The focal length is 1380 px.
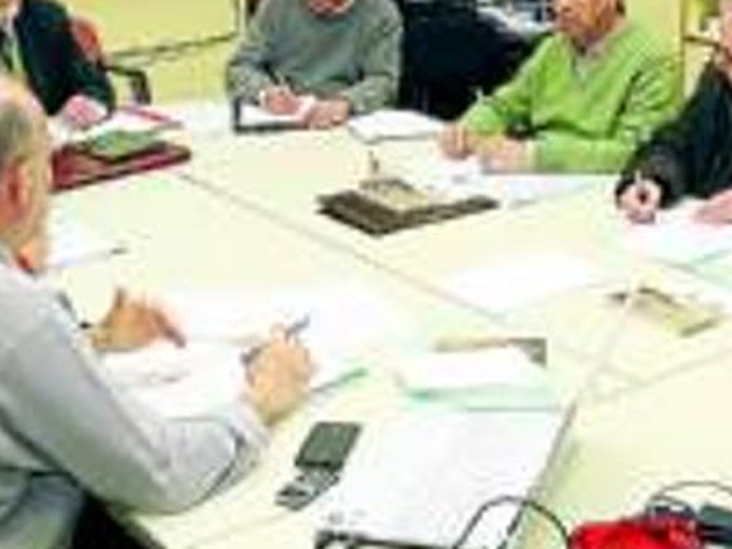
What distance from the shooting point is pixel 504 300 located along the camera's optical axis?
88.8 inches

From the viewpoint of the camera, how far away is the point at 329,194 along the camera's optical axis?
289 centimetres

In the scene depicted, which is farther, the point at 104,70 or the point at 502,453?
the point at 104,70

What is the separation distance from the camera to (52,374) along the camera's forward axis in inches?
61.3

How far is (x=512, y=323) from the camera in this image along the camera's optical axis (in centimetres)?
216

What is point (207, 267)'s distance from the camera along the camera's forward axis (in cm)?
248

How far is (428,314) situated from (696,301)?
1.41 feet

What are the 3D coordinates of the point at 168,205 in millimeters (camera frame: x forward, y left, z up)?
(2869, 403, 142)

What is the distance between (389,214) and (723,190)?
72cm

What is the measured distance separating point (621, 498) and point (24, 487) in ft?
2.33

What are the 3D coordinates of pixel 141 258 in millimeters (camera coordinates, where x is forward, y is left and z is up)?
(2555, 409, 29)

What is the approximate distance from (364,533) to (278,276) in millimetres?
940

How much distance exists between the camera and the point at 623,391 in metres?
1.90

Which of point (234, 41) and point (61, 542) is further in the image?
point (234, 41)

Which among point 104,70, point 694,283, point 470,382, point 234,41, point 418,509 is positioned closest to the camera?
point 418,509

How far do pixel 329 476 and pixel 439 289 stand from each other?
0.69m

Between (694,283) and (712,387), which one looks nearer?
(712,387)

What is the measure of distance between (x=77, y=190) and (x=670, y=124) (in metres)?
1.29

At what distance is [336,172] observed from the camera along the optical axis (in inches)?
121

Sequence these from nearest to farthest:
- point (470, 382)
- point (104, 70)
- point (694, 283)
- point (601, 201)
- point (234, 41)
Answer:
point (470, 382) < point (694, 283) < point (601, 201) < point (104, 70) < point (234, 41)

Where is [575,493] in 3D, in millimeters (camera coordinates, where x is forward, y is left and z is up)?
(1632, -250, -261)

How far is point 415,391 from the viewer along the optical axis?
74.5 inches

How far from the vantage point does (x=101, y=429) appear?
1.57m
